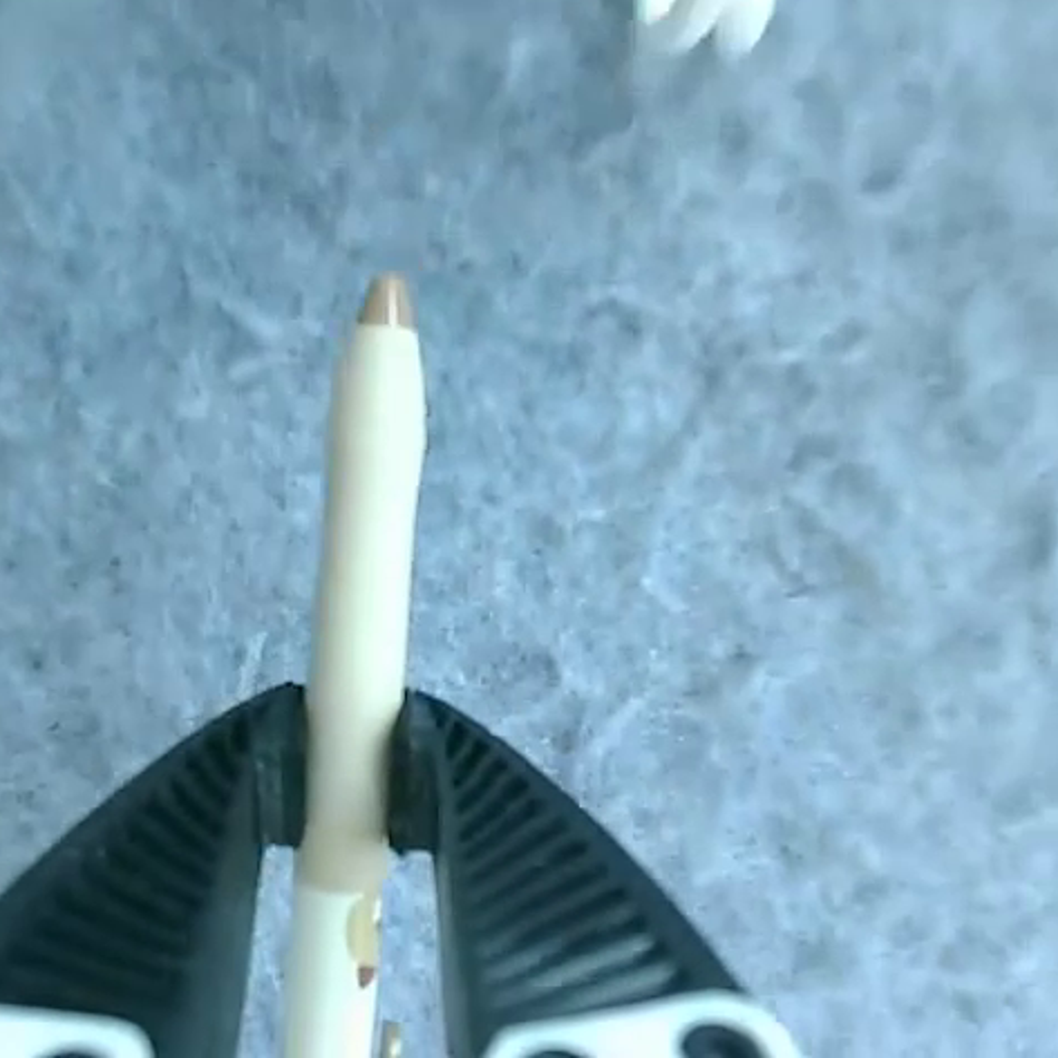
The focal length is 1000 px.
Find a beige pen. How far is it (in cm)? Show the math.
Pixel: (379, 403)
Opposite edges: (311, 664), (402, 671)
Span in pixels = sqrt((402 - 311)^2 + (671 - 664)^2) = 91 px
Real span: about 1.1 cm
Depth = focal length * real span / span in pixels = 1000 * 1.1 / 91 = 12.1 cm
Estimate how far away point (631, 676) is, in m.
0.16
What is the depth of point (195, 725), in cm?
16.0
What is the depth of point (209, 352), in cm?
15.2
